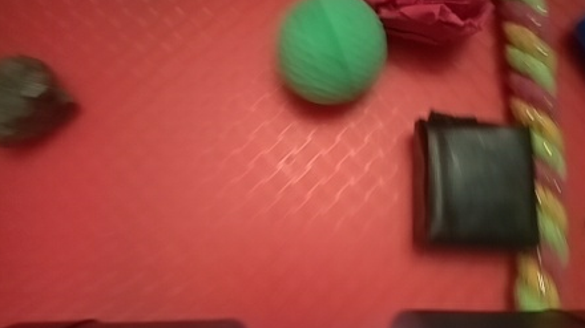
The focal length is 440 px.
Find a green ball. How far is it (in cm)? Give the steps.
Position in the image: (333, 43)
Edge pixels: (278, 47), (386, 47)
Size in the image = 386 - 278 = 108 px
True size: about 4.1 cm
Depth = focal length * true size / size in the image = 440 * 4.1 / 108 = 16.7 cm
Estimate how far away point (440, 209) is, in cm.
16.1
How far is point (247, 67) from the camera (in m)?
0.186
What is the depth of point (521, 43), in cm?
17.5
